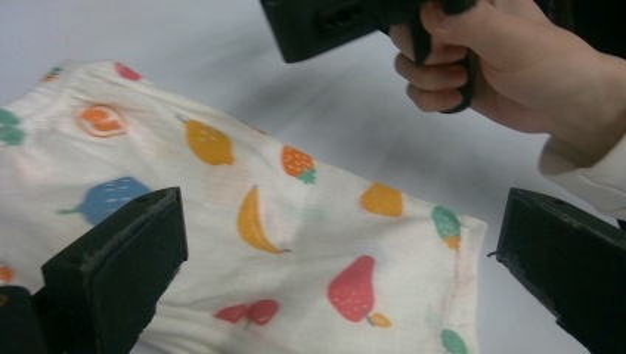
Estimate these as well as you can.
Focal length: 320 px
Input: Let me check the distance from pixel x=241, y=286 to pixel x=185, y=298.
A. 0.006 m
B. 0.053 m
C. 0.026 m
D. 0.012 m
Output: C
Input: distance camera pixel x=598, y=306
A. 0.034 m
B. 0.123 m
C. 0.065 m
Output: C
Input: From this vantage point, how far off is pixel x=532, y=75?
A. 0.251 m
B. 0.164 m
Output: B
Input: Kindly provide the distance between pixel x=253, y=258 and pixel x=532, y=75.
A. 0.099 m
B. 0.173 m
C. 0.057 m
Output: B
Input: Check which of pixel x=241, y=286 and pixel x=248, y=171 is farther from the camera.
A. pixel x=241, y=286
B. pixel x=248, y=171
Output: B
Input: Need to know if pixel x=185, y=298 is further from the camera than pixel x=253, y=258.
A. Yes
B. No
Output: B
